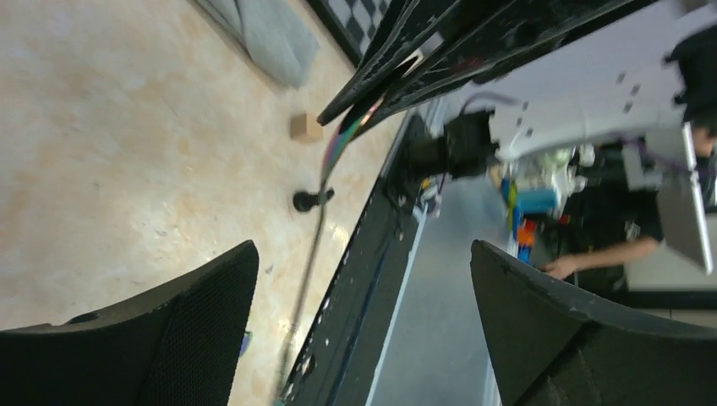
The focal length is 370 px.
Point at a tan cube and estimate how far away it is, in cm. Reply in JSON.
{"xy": [307, 131], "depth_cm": 38.4}
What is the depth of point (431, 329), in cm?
57.6
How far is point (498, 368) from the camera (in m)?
0.116
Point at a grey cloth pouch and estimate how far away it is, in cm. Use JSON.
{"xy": [262, 21], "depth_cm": 35.1}
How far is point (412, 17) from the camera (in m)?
0.129
